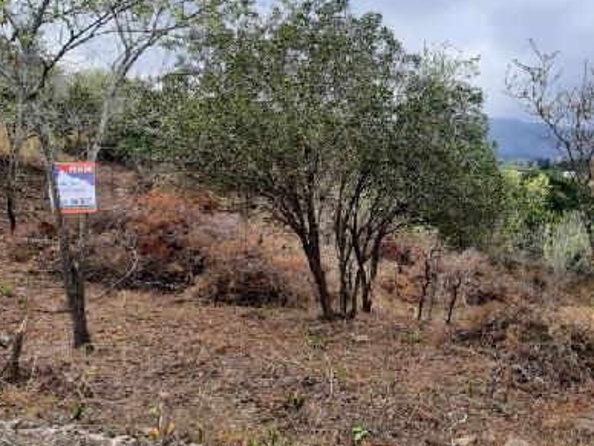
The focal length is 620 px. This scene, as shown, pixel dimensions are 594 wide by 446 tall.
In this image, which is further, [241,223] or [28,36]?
[241,223]

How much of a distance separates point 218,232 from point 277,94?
6.11 m

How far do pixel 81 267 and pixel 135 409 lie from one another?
2094 millimetres

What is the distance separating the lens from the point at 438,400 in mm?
6202

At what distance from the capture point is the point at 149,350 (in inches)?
306

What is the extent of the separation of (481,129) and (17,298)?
740 centimetres

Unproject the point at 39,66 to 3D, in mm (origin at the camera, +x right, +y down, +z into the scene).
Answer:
(-2914, -1809, 7785)

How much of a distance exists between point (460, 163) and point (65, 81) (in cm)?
1306

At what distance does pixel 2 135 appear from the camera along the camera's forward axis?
1880cm

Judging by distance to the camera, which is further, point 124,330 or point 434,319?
point 434,319

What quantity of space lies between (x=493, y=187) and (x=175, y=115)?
15.8ft

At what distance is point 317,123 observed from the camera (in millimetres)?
7721

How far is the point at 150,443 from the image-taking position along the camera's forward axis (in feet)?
15.3

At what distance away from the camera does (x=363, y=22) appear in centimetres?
815

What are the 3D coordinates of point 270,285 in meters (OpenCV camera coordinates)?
(-0.46, 1.17, 11.94)

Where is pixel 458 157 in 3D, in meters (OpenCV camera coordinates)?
(2.29, -0.94, 8.61)

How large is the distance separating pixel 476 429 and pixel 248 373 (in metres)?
2.54

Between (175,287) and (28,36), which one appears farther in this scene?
(175,287)

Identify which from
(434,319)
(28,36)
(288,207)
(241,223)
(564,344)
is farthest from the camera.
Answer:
(241,223)

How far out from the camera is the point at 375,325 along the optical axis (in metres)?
9.88

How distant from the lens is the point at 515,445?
200 inches

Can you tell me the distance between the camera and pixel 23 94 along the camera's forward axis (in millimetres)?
6573

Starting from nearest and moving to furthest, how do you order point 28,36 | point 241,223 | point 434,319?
point 28,36 < point 434,319 < point 241,223
